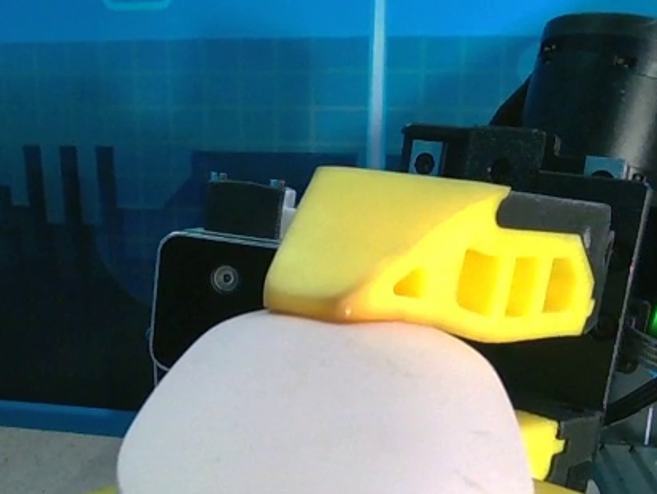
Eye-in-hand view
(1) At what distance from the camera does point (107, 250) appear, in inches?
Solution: 27.2 inches
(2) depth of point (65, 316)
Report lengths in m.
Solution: 0.717 metres
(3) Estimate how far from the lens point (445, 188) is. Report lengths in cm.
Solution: 9.8 centimetres
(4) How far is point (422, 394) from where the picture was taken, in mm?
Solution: 64 millimetres
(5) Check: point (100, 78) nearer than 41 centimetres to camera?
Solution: no
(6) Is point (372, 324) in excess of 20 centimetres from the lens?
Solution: no
